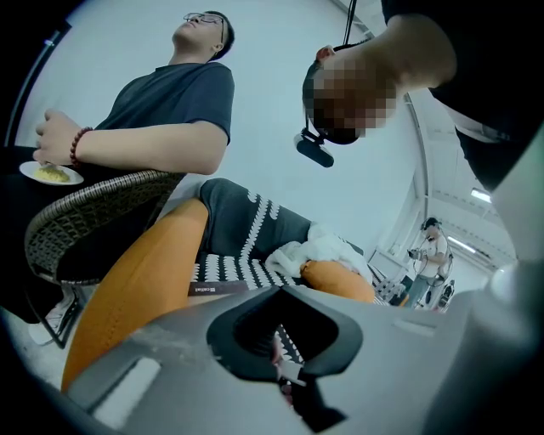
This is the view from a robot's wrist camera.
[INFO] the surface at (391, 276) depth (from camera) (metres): 1.15
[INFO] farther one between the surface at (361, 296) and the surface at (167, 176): surface at (361, 296)
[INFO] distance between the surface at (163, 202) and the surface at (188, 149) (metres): 0.15
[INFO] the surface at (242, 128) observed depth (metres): 0.48
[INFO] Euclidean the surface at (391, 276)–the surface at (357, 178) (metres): 1.22
